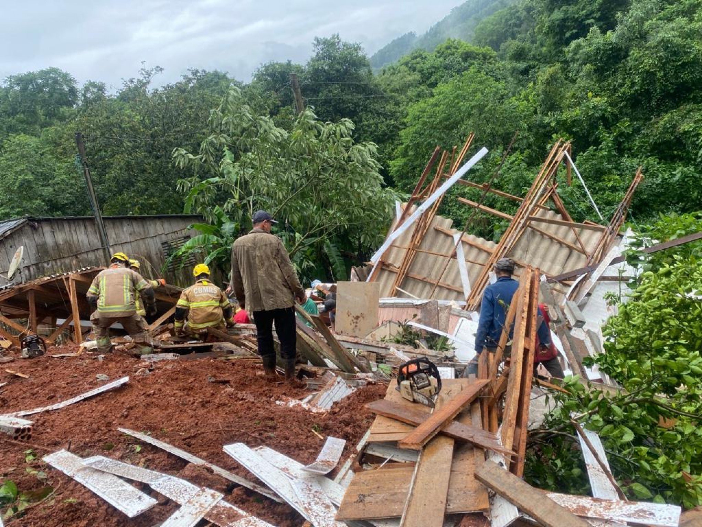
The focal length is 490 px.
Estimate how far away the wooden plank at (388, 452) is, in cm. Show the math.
Endpoints: (365, 447), (418, 457)
Physical span ~ 30.4 cm
Span in pixels = sqrt((418 - 365)**2 + (457 - 447)**2) = 54 px
Distance from the camera = focal length * physical span / span in pixels = 490 * 30.4 / 54 = 275.9 cm
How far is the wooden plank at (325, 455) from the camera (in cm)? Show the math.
Endpoints: (341, 438), (314, 474)
Physical span ~ 27.0 cm
Span in pixels = sqrt((341 - 314)**2 + (474 - 438)**2) = 45 px
Distance from the camera = focal length * physical span / span in pixels = 490 * 27.0 / 45 = 294.0 cm
